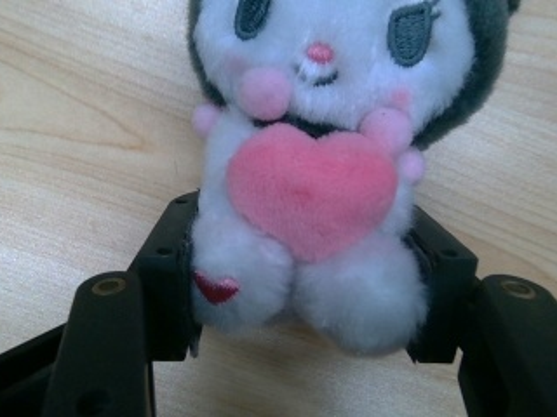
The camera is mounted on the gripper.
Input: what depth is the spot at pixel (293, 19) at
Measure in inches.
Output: Roughly 2.6 inches.
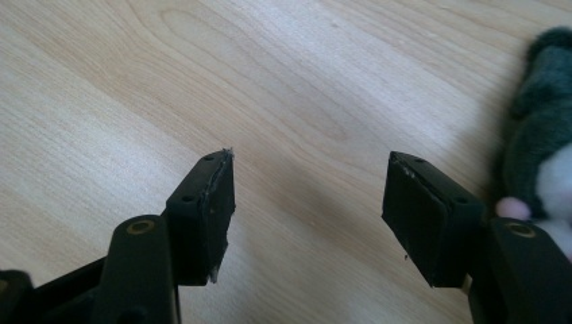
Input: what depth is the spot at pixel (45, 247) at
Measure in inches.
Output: Roughly 5.1 inches.
